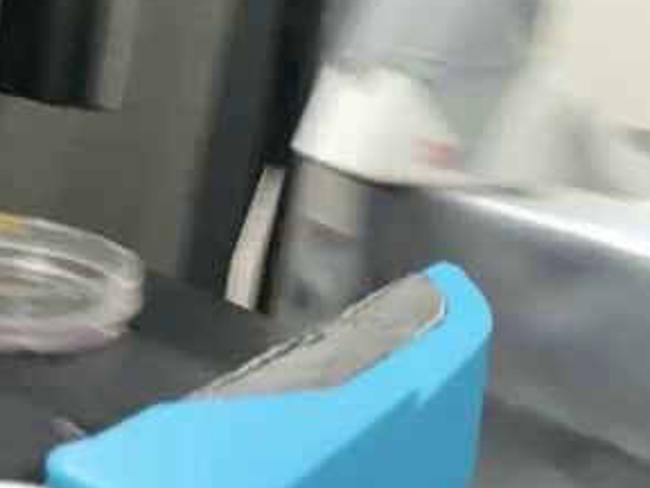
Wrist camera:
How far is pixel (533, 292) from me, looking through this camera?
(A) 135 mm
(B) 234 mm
(B) 234 mm
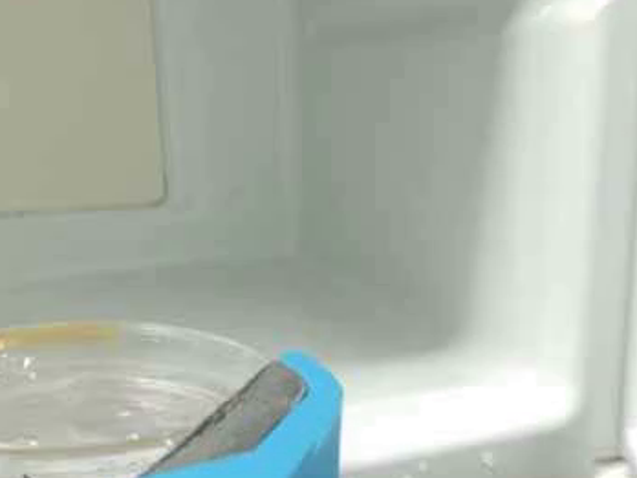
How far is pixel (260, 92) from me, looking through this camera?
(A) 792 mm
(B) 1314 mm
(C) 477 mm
(C) 477 mm
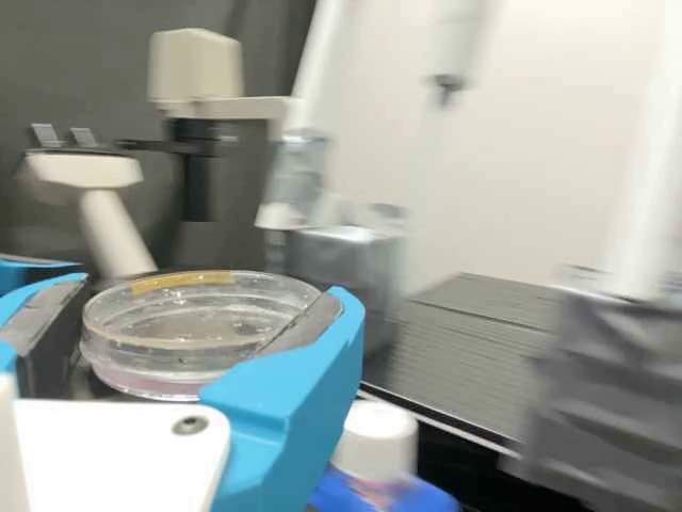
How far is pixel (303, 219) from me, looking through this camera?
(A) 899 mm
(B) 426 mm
(B) 426 mm
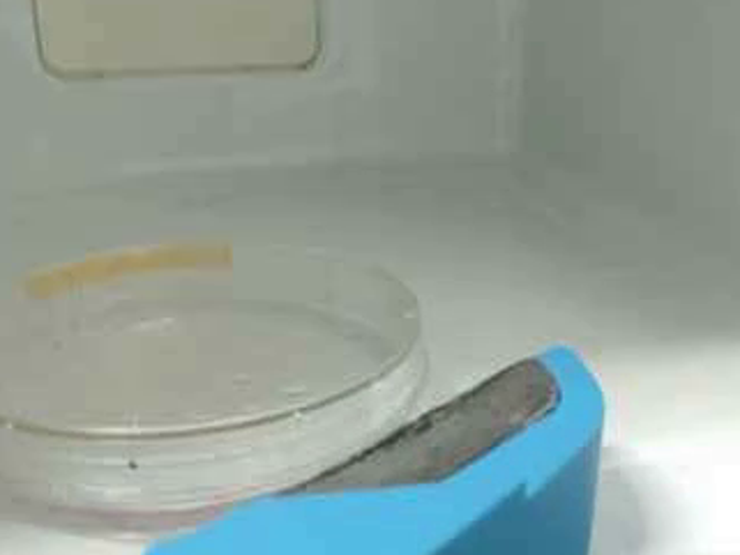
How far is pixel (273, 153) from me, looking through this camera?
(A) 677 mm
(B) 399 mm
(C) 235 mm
(B) 399 mm
